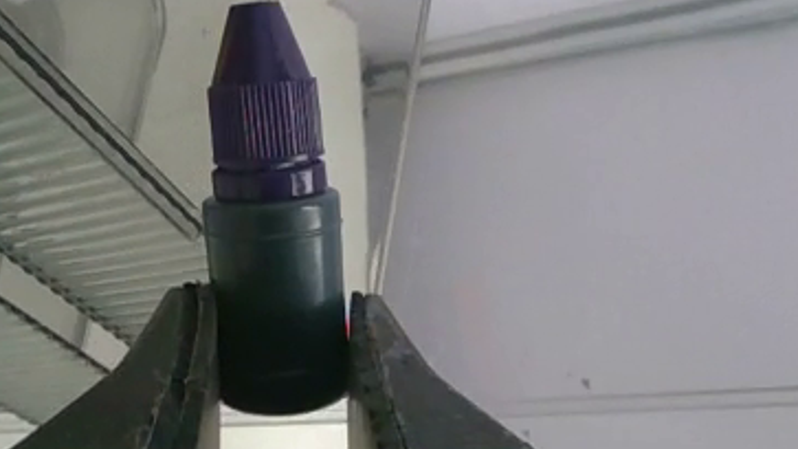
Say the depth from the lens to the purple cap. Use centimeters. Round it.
Approximately 12 centimetres
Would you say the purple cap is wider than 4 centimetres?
No
